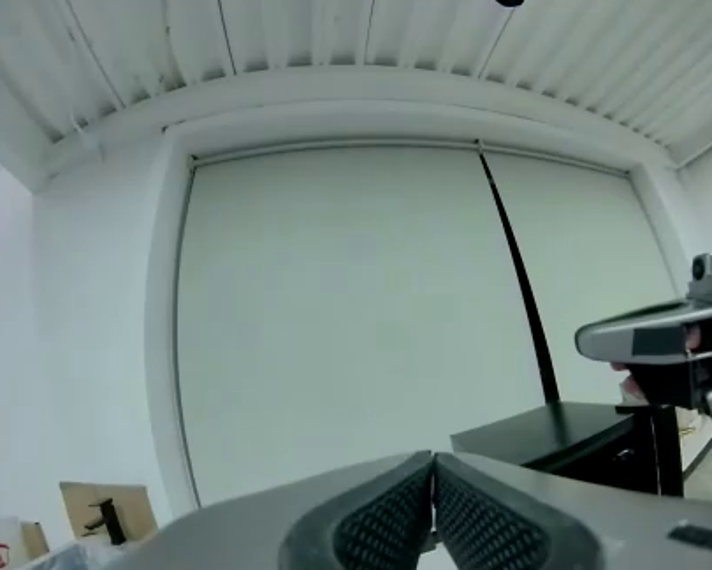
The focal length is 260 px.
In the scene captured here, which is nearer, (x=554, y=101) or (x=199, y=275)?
(x=199, y=275)

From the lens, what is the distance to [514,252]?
4.458 feet

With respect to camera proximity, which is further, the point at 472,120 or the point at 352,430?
the point at 472,120

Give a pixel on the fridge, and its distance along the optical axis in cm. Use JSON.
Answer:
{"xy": [558, 437], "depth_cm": 35.6}

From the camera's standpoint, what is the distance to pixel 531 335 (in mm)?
1199

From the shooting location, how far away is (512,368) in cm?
113.8

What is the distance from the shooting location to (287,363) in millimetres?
1146

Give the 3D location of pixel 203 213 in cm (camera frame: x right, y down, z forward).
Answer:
(-84.4, -39.6, 144.3)

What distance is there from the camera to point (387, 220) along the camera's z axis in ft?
4.640

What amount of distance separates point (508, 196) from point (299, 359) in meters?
1.566

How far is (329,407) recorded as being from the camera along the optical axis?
107.6cm

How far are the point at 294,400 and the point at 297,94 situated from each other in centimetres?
162.4

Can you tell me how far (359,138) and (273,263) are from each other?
959mm

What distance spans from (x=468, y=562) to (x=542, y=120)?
7.693ft

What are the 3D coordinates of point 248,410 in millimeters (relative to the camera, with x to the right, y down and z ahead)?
(-480, 516, 1071)

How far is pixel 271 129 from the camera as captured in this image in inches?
59.79

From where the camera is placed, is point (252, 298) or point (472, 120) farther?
point (472, 120)

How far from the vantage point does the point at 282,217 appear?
1419 millimetres
